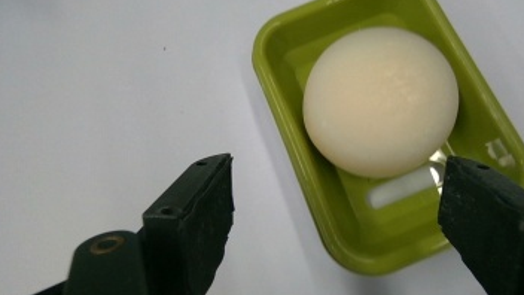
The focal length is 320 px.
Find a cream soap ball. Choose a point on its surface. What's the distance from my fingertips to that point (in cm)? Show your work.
Where the fingertips would meet: at (330, 175), depth ≈ 11.2 cm
Cream soap ball: at (380, 100), depth ≈ 12.9 cm
Ahead = object depth − fingertip depth = 12.9 − 11.2 = 1.7 cm
Right of the fingertips ≈ 2.2 cm
Down from the fingertips ≈ -2.9 cm
Distance = √(ahead² + right² + down²) = √(1.7² + 2.2² + (-2.9)²) = 4.0 cm
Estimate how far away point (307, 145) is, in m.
0.146
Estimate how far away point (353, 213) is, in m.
0.155
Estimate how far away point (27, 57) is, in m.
0.214
